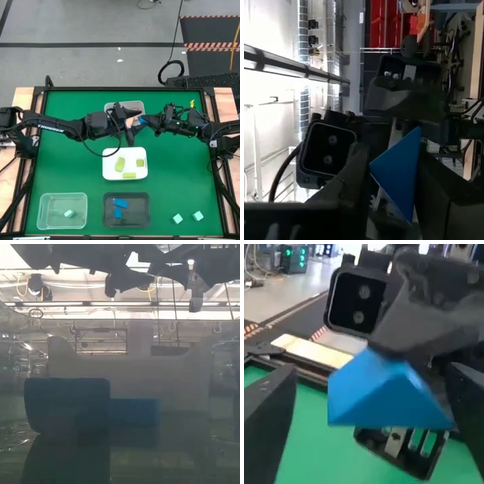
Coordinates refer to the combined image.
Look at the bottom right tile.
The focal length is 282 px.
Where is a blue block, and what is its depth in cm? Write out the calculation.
Pixel: (382, 394)
Edges: (390, 425), (392, 359)
Span in pixels = sqrt((392 - 390)^2 + (425 - 359)^2) = 66 px
Actual span: about 2.1 cm
Distance from the camera = focal length * actual span / span in pixels = 282 * 2.1 / 66 = 9.0 cm
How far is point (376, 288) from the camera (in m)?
0.192
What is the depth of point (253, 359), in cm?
58.1
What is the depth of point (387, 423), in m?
0.090
